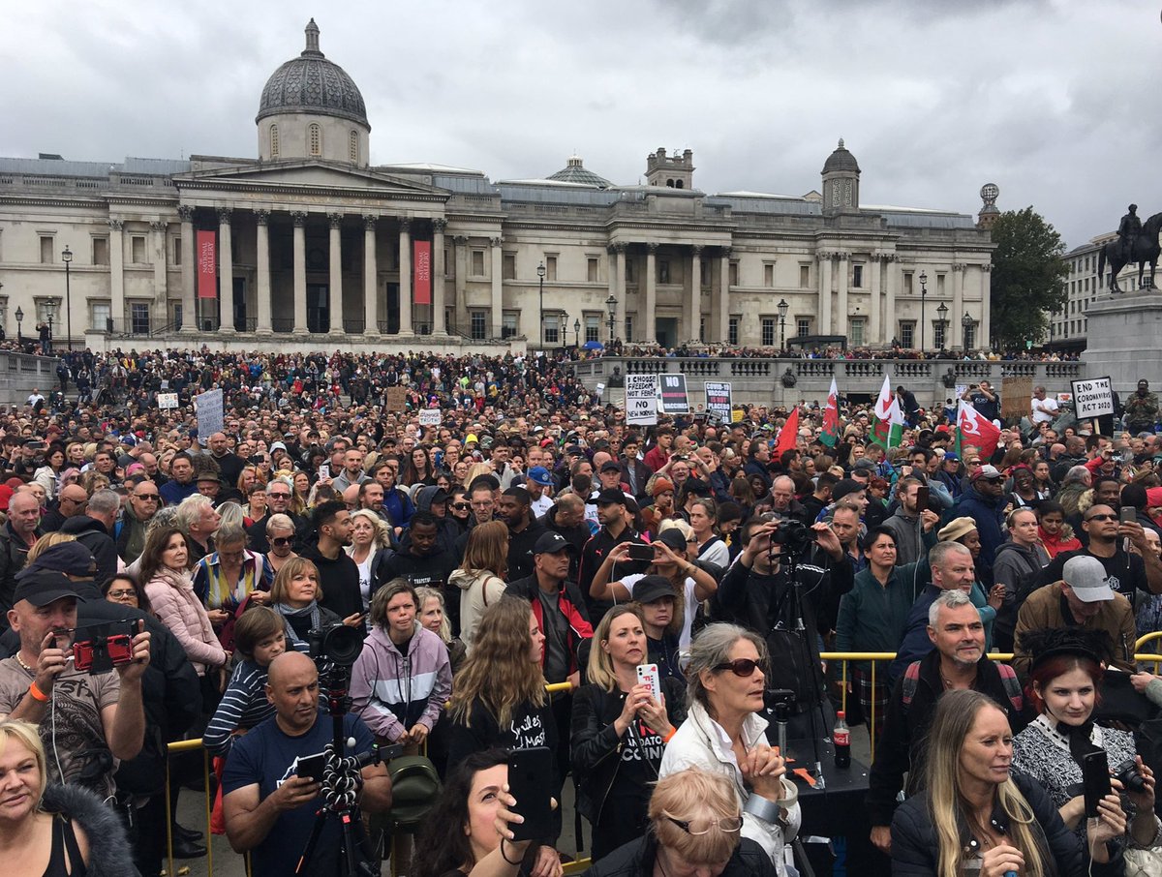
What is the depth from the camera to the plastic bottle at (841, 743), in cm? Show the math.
Edges: (841, 710), (841, 768)
True size across the view ≈ 34.3 cm
Apparent size = 768 − 710 = 58 px
Focal length ≈ 960 px
Distance = focal length × true size / apparent size = 960 × 34.3 / 58 = 567.7 cm
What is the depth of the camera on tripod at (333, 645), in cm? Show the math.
Edges: (309, 644), (363, 644)
True size across the view ≈ 24.4 cm
Apparent size = 363 − 309 = 54 px
Distance = focal length × true size / apparent size = 960 × 24.4 / 54 = 433.8 cm
